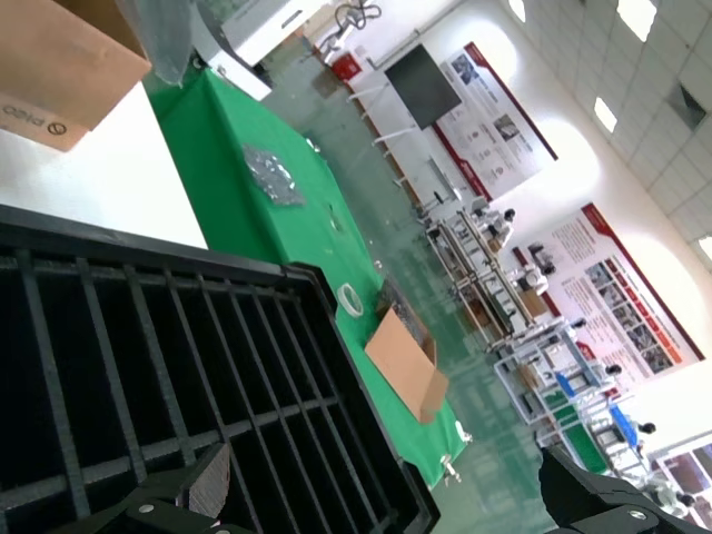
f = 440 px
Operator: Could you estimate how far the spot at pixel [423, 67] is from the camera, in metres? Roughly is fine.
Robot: about 6.5 m
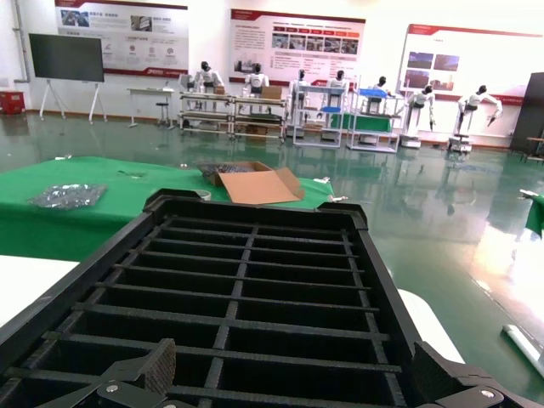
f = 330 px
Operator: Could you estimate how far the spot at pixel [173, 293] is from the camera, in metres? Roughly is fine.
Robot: about 0.4 m
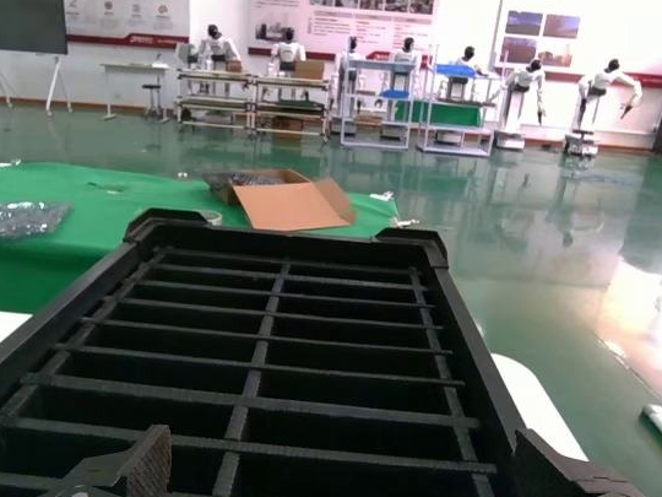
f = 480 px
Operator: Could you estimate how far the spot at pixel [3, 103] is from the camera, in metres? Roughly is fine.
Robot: about 6.4 m
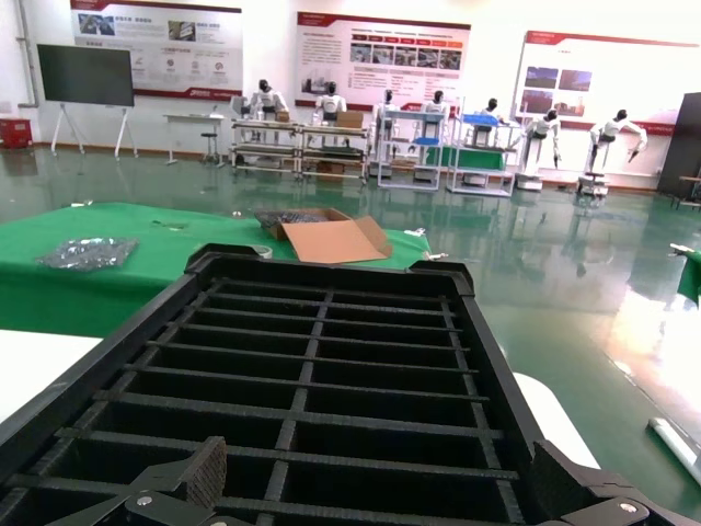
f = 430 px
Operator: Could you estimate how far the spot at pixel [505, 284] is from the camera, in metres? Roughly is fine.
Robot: about 3.2 m
